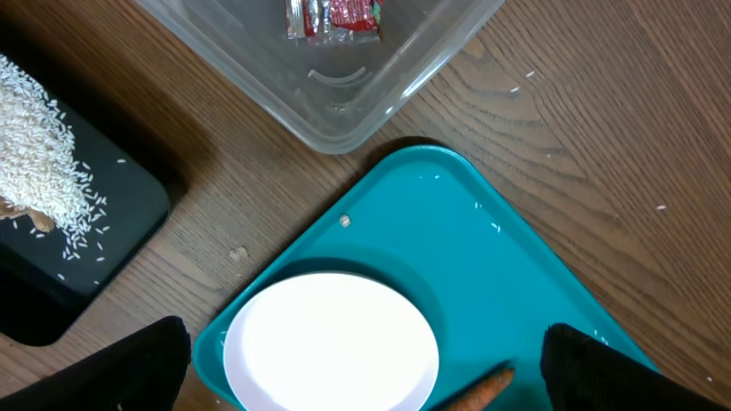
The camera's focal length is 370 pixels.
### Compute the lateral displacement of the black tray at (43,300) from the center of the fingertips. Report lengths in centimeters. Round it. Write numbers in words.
twenty-seven centimetres to the left

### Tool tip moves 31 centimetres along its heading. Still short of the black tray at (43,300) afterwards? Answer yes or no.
no

